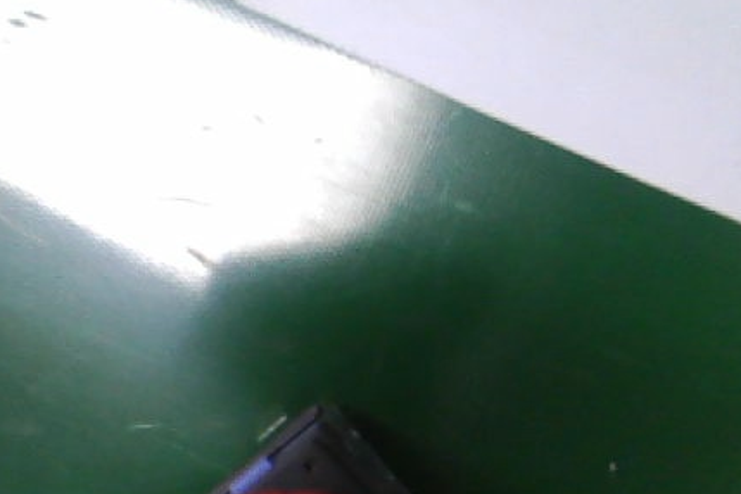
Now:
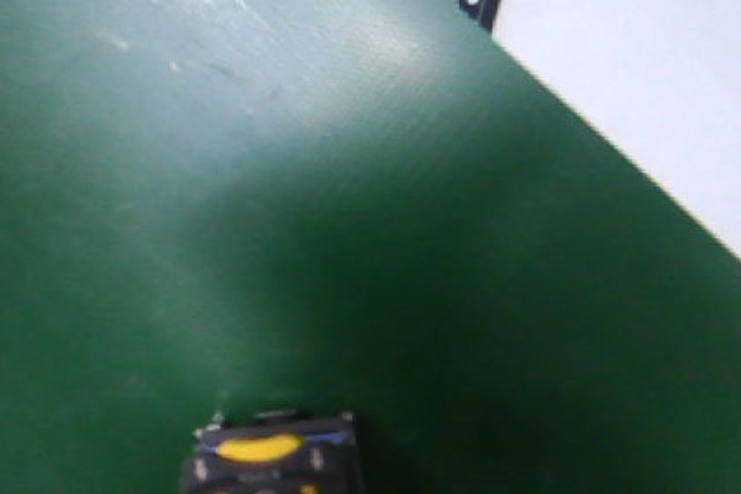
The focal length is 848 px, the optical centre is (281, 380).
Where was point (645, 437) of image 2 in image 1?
[432, 290]
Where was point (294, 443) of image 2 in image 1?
moved
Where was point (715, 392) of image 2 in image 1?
[478, 228]
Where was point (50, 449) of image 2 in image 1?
out of view
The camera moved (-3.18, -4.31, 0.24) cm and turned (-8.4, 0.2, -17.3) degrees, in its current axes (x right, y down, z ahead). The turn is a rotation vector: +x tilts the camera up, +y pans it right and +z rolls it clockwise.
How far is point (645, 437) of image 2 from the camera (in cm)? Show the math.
Match in image 1: (432, 290)
Lens distortion: small
Without the rotation = (432, 290) rotated by (8.4, -0.2, 17.3) degrees = (472, 214)
Parallax in y = 214 − 437 = -223 px
Pixels from centre = 214 − 380 = -166 px
Depth = (focal length × move down − pixels from centre × move ahead) / parallax = (848 × (-4.31) − (-166) × 0.24) / (-223) = (-3654.88 − (-39.84)) / (-223) = -3615.04 / (-223) = 16.2 cm
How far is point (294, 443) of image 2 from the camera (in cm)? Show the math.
Match in image 1: it moved, so can't triangulate
Depth ≈ 13.2 cm
